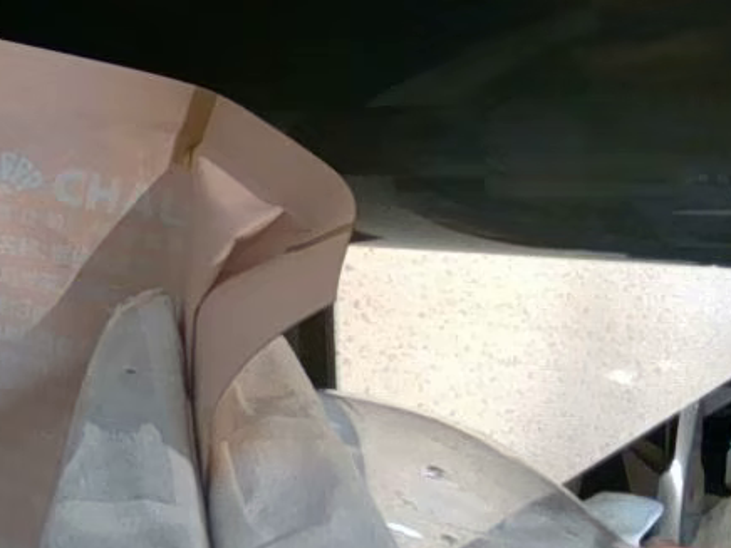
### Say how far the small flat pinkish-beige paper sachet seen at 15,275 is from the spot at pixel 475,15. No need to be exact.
The distance from the small flat pinkish-beige paper sachet seen at 15,275 to the spot at pixel 475,15 is 5 inches.

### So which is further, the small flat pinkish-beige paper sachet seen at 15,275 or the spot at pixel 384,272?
Measured from the camera, the farther of the small flat pinkish-beige paper sachet seen at 15,275 and the spot at pixel 384,272 is the spot at pixel 384,272.

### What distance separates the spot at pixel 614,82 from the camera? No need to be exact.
Along the camera's viewing axis, the spot at pixel 614,82 is 8 inches out.

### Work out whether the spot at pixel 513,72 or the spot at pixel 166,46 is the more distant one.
In this photo, of the spot at pixel 513,72 and the spot at pixel 166,46, the more distant one is the spot at pixel 166,46.

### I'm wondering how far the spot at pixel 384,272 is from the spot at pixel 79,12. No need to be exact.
Measured point to point, the spot at pixel 79,12 and the spot at pixel 384,272 are 10 inches apart.

